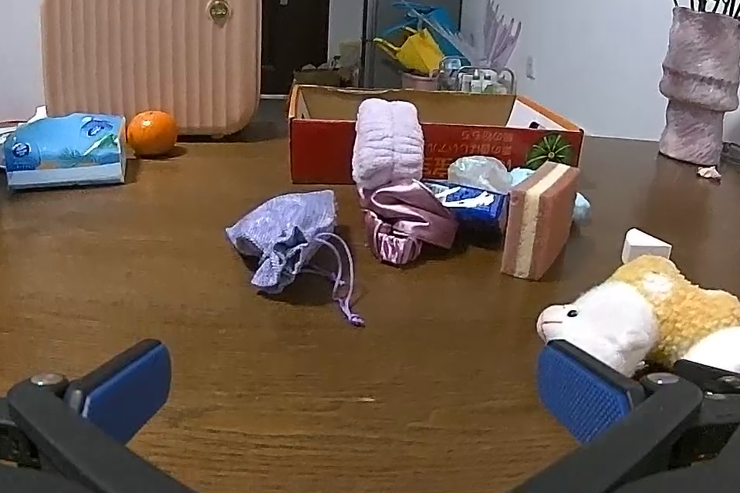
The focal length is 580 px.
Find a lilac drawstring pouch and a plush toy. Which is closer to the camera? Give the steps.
Lilac drawstring pouch: pixel (283, 231), depth ≈ 39.4 cm
Plush toy: pixel (648, 315), depth ≈ 29.5 cm
Compare the depths: 29.5 < 39.4
Answer: plush toy
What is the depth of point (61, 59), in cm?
69.4
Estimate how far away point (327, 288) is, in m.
0.41
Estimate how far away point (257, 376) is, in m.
0.31
